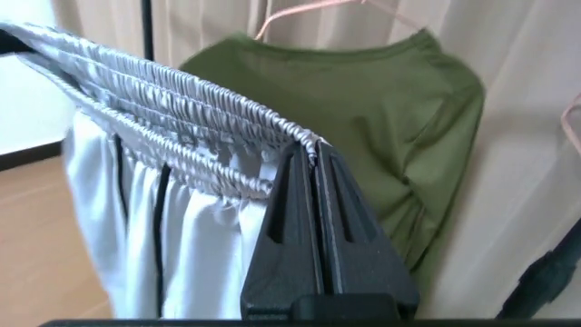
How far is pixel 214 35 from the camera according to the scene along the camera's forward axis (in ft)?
2.091

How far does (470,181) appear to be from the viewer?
20.26 inches

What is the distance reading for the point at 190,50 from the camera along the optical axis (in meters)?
0.689

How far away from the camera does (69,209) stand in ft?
4.270

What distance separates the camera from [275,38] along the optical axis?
1.865ft
